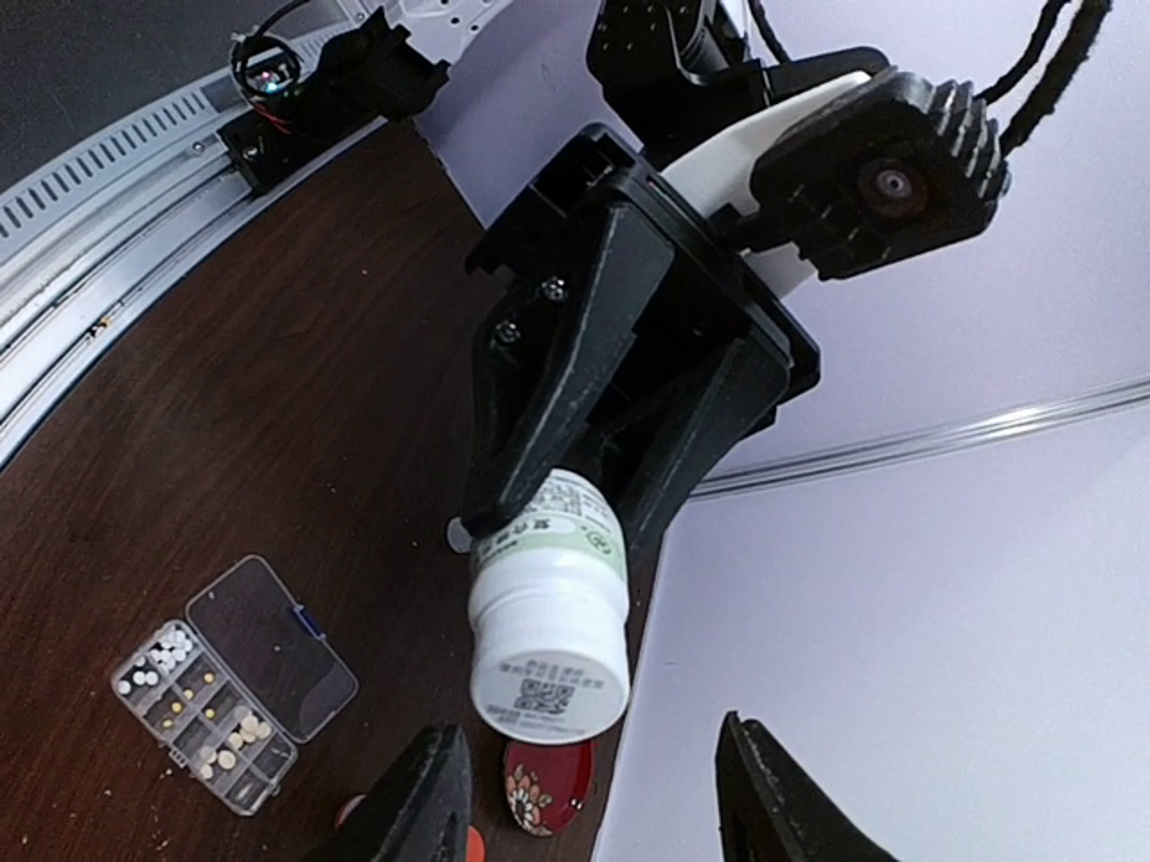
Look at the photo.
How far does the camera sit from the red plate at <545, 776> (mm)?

563

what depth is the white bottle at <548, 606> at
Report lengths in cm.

9.1

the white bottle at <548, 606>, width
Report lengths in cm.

2.7

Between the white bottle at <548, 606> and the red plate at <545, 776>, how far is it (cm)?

58.1

